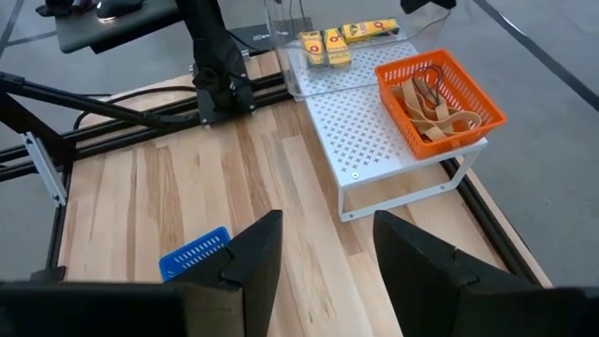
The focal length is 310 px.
Query: How much further along its pointing direction must the tool tip go to reach the level of the orange basket located at (466, 97)? (Unit: cm)
Result: Approx. 33.6 cm.
Query: Relative to the hand, does the blue basket located at (198, 249) fall on the left or right?
Result: Left.
Query: In the wrist image, what vertical offset does the blue basket located at (198, 249) have from the end effector's pointing axis? (Unit: cm)
Result: 23.2 cm down.
Query: Where does the orange basket located at (466, 97) sit, left or right, with respect to the gripper?
Result: Right.
Query: From the gripper's perspective, how far above or below its aim is the orange basket located at (466, 97)? (Unit: cm)
Result: 0.3 cm up.
